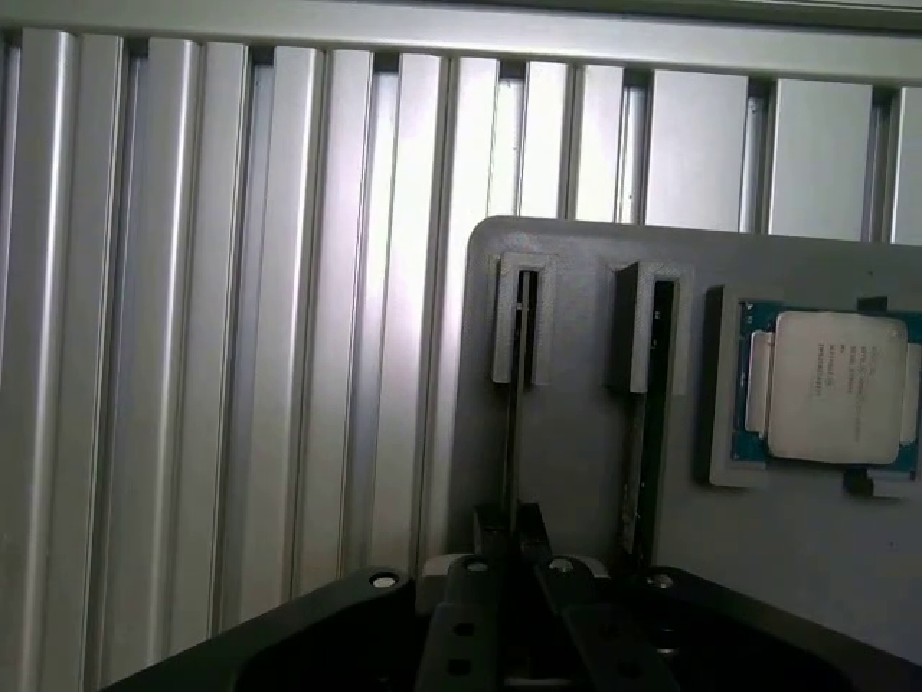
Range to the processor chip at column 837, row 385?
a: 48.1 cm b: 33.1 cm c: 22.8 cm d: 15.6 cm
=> d
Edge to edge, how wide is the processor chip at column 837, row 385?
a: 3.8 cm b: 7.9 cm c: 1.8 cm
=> a
